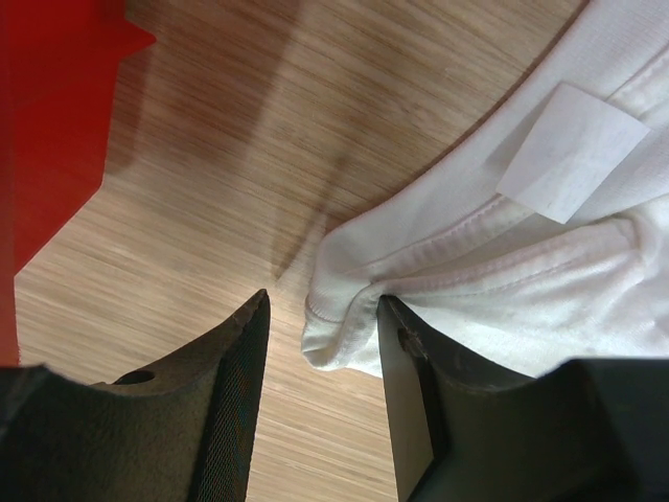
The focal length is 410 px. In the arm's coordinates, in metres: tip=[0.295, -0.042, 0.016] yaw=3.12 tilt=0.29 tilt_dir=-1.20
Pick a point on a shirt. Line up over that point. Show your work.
Shirt: at (491, 303)
Spot straight below the gripper: (326, 301)
Error right in the picture ≈ 0.057 m
Error up in the picture ≈ 0.006 m
Picture right, in the arm's axes = (cos(yaw), sin(yaw)) = (cos(3.12), sin(3.12)) = (-1.000, 0.022)
Picture up, in the arm's axes = (-sin(yaw), cos(yaw)) = (-0.022, -1.000)
Move = error right × picture right + error up × picture up = 0.057 × (-1.000, 0.022) + 0.006 × (-0.022, -1.000) = (-0.057, -0.005) m
New position = tip + move = (0.295, -0.042) + (-0.057, -0.005) = (0.238, -0.047) m
Distance to move = √((-0.057)² + (-0.005)²) = 0.057 m
Lined up before the move (within 0.02 m)? 0.057 ≥ 0.02, so no
